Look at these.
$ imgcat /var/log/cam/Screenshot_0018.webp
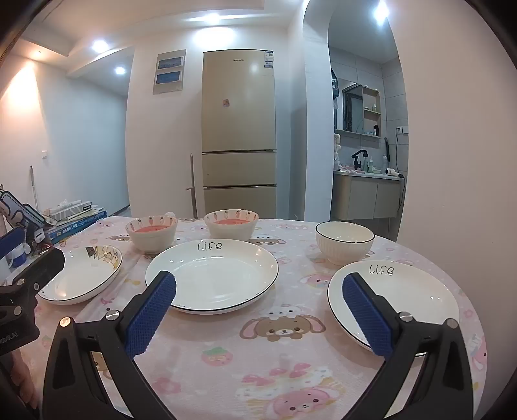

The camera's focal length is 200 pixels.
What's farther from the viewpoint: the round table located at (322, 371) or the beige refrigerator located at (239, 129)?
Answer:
beige refrigerator
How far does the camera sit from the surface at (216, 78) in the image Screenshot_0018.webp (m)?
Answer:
1.126
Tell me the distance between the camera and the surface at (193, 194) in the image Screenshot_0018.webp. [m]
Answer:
1.557
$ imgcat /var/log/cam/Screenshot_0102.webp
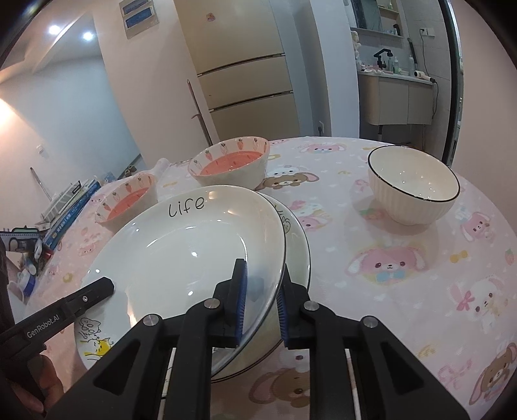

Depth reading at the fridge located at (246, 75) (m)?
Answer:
0.911
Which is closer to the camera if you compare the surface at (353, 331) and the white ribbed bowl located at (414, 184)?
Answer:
surface at (353, 331)
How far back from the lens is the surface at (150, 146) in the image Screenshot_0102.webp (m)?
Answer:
1.622
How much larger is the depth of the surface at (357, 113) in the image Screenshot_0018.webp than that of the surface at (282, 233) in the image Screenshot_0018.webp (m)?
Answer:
1.226
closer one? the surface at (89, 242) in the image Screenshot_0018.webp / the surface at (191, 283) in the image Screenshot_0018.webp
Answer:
surface at (191, 283) in the image Screenshot_0018.webp
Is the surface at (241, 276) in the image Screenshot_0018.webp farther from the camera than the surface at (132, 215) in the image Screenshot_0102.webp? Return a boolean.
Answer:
true
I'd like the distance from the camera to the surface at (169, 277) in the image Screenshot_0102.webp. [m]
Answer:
0.164
